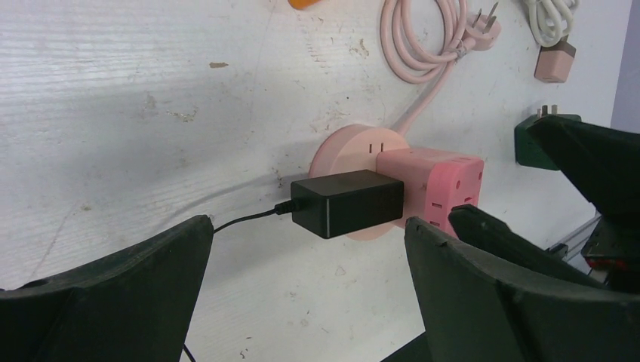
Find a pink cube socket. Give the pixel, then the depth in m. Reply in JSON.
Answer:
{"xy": [441, 185], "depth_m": 0.216}

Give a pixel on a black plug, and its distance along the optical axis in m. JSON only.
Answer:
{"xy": [347, 202], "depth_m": 0.214}

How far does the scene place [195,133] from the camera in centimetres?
22.4

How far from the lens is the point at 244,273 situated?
0.878 feet

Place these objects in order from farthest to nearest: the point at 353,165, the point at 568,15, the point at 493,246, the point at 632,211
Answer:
the point at 568,15 > the point at 353,165 > the point at 632,211 > the point at 493,246

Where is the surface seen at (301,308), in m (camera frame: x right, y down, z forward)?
(-0.016, 0.117, 0.307)

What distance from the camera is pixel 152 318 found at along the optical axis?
98 millimetres

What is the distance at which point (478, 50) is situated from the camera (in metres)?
0.338

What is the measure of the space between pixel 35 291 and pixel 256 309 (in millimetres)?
234

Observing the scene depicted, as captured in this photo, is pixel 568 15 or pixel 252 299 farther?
pixel 568 15

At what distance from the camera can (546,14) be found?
0.376 m

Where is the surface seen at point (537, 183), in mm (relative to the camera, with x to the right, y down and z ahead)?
(341, -2, 503)

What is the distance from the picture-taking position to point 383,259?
1.154 ft

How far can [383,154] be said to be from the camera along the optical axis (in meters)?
0.273

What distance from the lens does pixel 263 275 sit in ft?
0.909

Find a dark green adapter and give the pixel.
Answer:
[530,142]

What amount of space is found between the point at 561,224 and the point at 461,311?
2.094 ft

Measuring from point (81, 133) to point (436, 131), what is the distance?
0.315m

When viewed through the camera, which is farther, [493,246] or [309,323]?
[309,323]

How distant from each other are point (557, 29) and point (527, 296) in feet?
1.486
